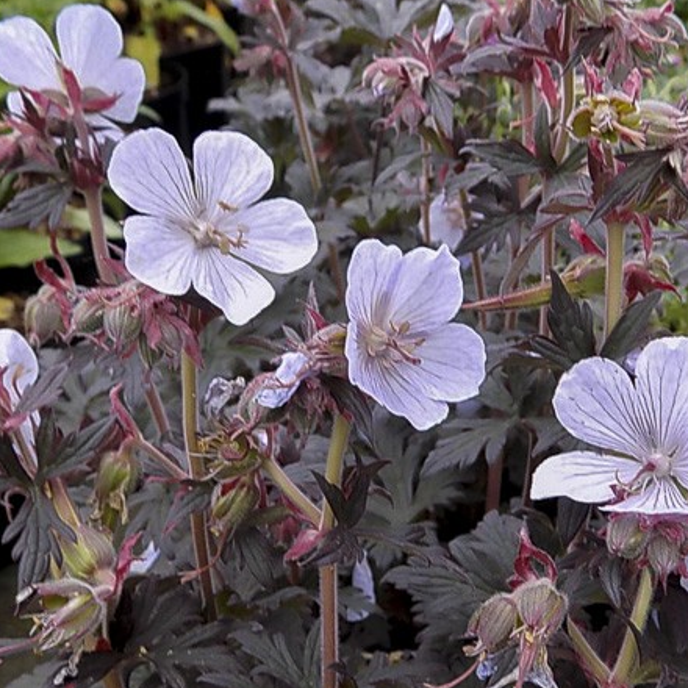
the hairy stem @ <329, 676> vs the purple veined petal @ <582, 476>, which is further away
hairy stem

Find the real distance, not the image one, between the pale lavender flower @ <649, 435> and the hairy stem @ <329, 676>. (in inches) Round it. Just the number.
4

